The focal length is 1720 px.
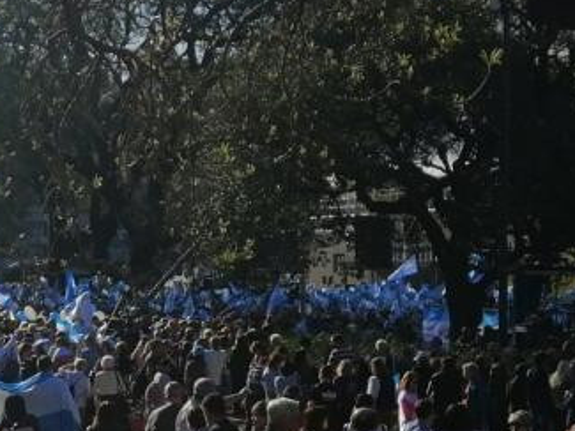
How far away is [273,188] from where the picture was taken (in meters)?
26.3

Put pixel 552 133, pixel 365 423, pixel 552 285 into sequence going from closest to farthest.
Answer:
pixel 365 423
pixel 552 133
pixel 552 285

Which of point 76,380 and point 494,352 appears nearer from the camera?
point 76,380

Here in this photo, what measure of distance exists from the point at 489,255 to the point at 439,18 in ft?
80.3

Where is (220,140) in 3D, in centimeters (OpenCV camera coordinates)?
(-43, -47, 1086)

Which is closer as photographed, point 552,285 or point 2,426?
point 2,426

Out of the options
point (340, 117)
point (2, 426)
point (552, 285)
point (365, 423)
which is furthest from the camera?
point (552, 285)

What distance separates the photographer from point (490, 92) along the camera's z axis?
30.7m

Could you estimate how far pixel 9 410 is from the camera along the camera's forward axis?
16.0 m

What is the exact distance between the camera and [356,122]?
25.7 m

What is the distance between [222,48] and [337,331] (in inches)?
1097

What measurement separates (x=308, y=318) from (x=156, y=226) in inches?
708

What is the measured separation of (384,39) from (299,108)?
2.94m

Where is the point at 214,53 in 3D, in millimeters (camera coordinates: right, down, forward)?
(-356, -790, 8409)

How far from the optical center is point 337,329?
36.6m

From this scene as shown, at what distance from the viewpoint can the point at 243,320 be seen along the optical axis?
107 ft

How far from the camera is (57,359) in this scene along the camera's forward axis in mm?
22596

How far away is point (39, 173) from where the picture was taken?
9999 mm

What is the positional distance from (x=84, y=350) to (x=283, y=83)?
1583 cm

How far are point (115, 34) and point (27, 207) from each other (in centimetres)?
598

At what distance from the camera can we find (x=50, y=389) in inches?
711

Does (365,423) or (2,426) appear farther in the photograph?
(2,426)

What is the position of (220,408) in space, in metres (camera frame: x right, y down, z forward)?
(-0.53, 1.52, 13.46)
